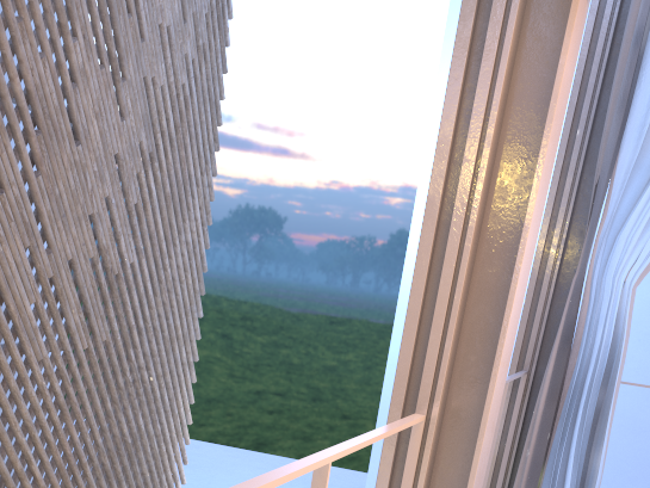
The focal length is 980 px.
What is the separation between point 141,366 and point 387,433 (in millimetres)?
3533

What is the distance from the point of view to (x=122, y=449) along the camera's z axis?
4.54 metres

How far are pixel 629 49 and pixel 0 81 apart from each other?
177 centimetres

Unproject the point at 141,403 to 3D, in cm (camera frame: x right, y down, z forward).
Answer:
(-86, 68, 481)

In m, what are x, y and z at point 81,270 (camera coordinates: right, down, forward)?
(-0.91, 0.08, 4.01)

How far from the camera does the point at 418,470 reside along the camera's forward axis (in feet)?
5.37

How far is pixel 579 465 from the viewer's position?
334 cm

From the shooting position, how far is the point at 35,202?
11.9 feet

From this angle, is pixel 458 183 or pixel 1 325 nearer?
pixel 458 183

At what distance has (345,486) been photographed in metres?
11.3

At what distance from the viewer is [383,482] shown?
5.37 feet

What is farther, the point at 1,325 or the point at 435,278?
the point at 1,325

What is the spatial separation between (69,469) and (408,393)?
2798mm

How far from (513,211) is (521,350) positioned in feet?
6.01

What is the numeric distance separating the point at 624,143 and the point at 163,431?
2.68m

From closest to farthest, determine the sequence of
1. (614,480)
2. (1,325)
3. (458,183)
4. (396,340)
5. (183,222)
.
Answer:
(458,183)
(1,325)
(183,222)
(614,480)
(396,340)

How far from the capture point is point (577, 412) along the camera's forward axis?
11.1 ft

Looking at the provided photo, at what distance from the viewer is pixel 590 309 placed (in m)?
3.41

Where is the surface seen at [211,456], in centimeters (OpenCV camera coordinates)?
(-134, 231, 1203)

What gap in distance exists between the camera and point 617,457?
9242 mm

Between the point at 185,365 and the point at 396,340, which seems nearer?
the point at 185,365

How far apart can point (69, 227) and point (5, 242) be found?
0.53 m

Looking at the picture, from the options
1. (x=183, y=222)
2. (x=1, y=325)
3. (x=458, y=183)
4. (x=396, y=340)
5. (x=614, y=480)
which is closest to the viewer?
(x=458, y=183)
